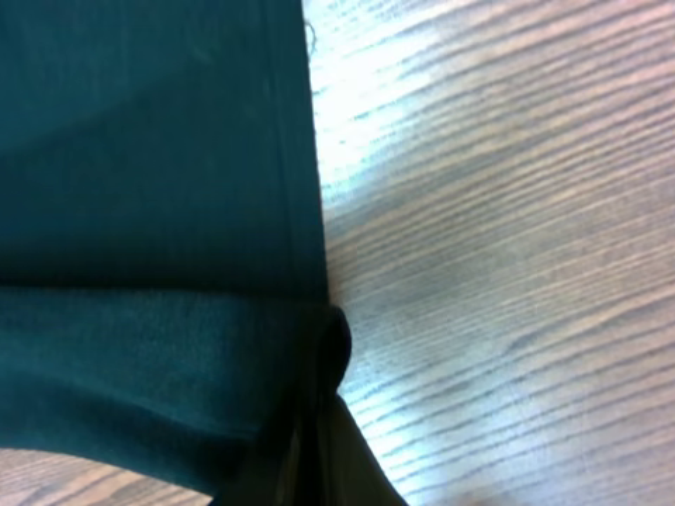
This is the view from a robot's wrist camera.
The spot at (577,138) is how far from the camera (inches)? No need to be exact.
9 in
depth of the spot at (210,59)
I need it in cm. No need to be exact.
22 cm
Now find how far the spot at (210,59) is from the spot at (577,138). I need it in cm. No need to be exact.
18 cm
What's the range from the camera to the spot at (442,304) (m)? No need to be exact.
0.24 m
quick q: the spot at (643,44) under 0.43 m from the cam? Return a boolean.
True
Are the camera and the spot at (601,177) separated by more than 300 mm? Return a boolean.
False
